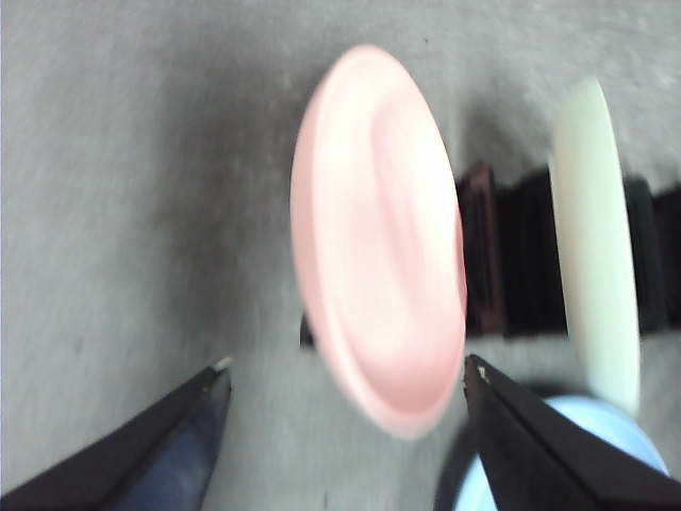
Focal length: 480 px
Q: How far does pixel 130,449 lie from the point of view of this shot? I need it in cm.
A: 8.2 centimeters, roughly.
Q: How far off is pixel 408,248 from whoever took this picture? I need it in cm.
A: 29.2 centimeters from the camera.
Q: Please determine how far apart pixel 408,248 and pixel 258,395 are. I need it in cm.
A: Roughly 13.7 centimeters.
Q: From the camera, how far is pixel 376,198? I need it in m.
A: It's roughly 0.271 meters from the lens.
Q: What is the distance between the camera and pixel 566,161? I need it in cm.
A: Looks like 24.6 centimeters.
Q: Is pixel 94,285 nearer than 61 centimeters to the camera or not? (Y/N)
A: Y
